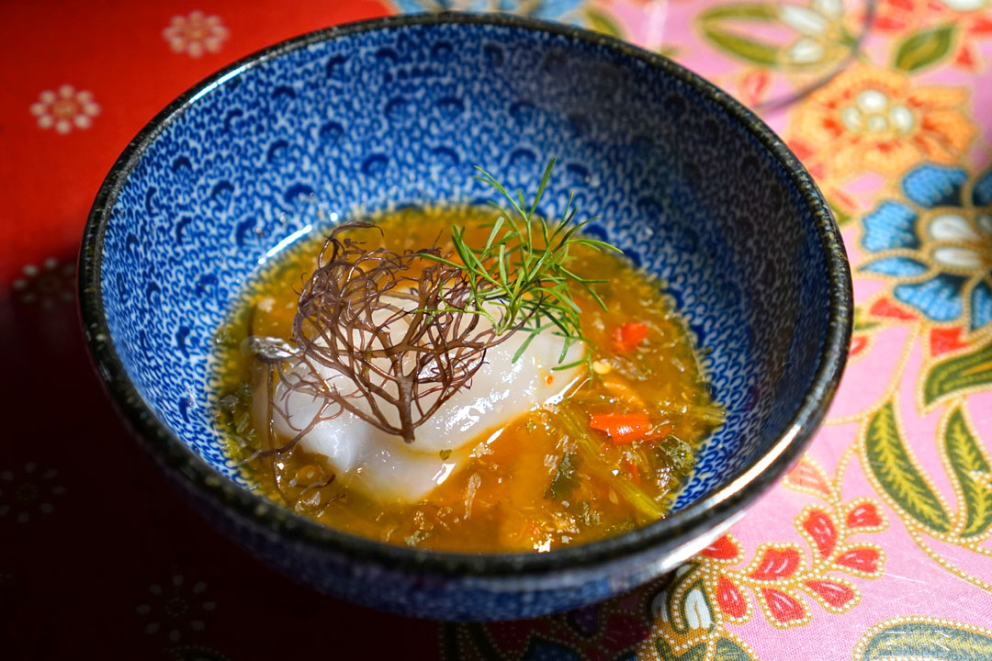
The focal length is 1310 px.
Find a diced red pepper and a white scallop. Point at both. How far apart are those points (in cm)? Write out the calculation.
Diced red pepper: at (621, 426), depth ≈ 24.6 cm
White scallop: at (435, 435), depth ≈ 23.6 cm
Offset across the image ≈ 3.4 cm
Depth offset = 24.6 - 23.6 = 1.0 cm
Distance = √(offset across the image² + depth offset²) = √(3.4² + 1.0²) = 3.5 cm
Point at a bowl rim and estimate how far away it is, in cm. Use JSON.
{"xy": [442, 560], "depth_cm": 18.3}
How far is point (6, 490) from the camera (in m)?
0.233
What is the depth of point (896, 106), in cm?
32.4
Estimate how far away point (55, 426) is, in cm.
24.1
